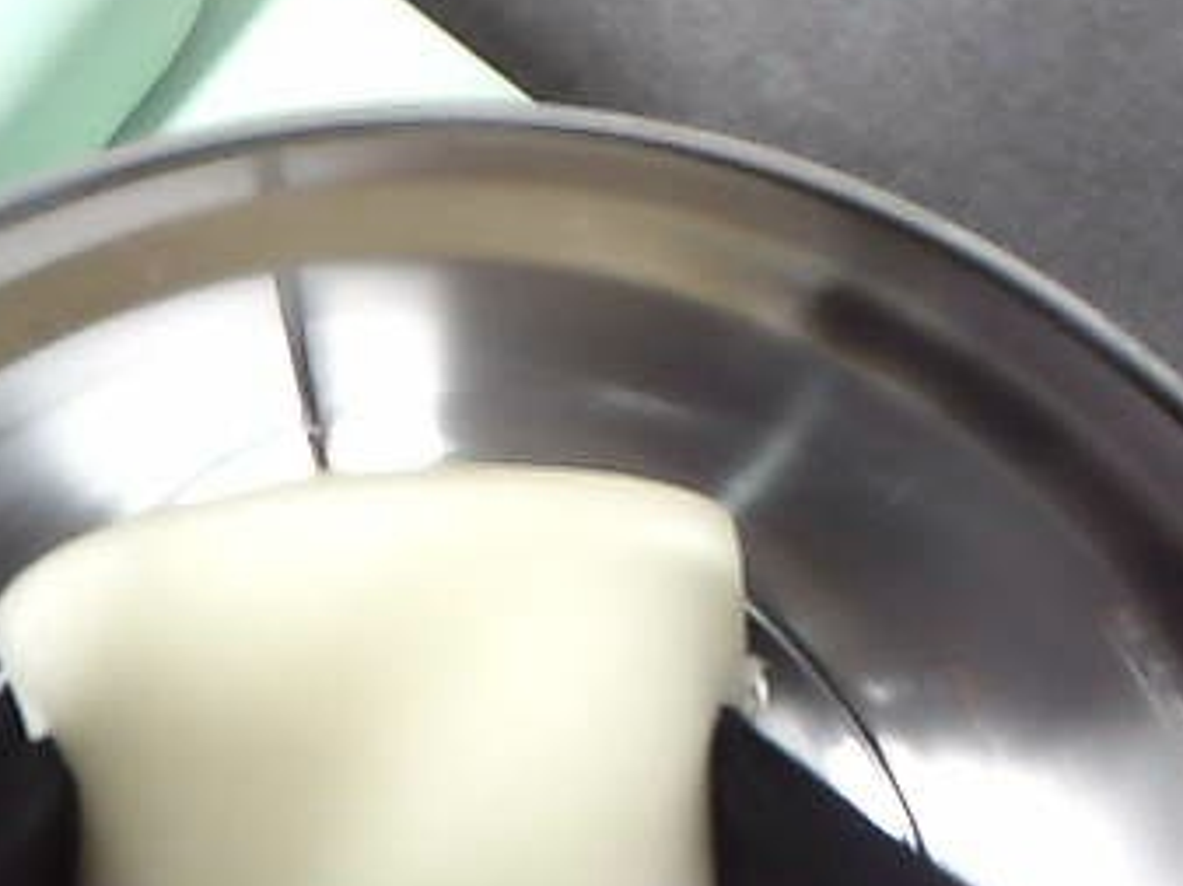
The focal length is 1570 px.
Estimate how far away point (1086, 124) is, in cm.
25.9
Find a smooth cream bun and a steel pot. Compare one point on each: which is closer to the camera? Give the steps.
Smooth cream bun: at (386, 723), depth ≈ 10.1 cm
Steel pot: at (1065, 600), depth ≈ 12.4 cm
Compare the depths: 10.1 < 12.4
Closer: smooth cream bun
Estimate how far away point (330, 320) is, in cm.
12.9
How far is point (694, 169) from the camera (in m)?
0.116
